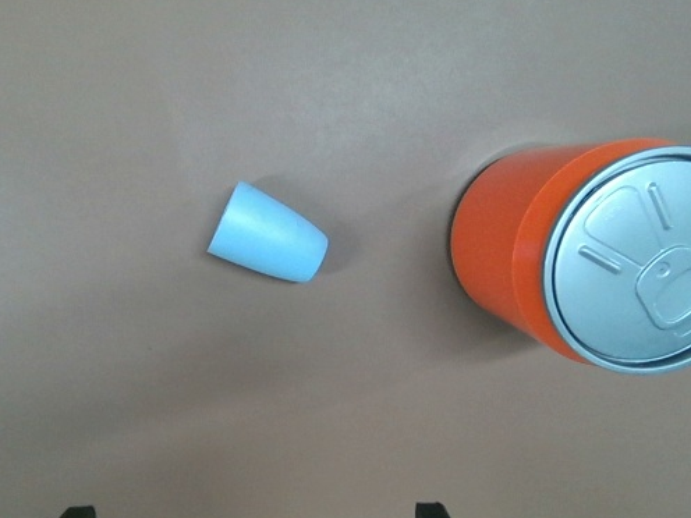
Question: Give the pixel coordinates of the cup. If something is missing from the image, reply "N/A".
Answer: column 265, row 234

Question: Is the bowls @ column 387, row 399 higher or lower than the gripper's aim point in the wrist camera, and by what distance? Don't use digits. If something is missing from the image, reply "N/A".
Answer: N/A

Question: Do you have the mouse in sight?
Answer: No

